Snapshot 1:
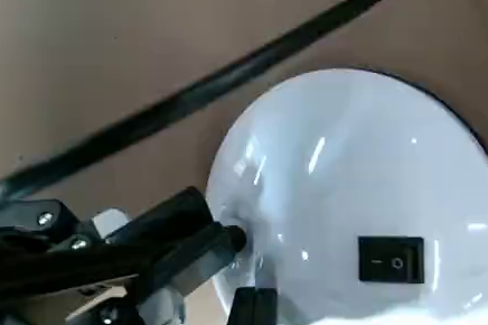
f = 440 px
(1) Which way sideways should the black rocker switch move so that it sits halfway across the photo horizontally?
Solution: Left
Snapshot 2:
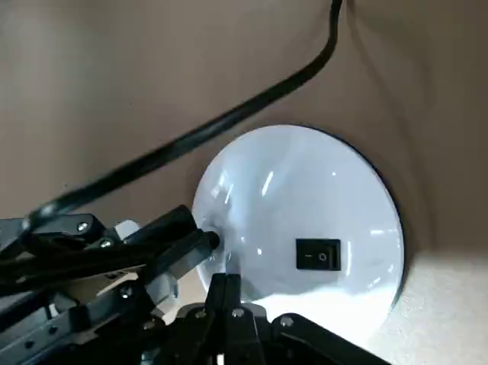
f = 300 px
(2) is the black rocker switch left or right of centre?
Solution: Right
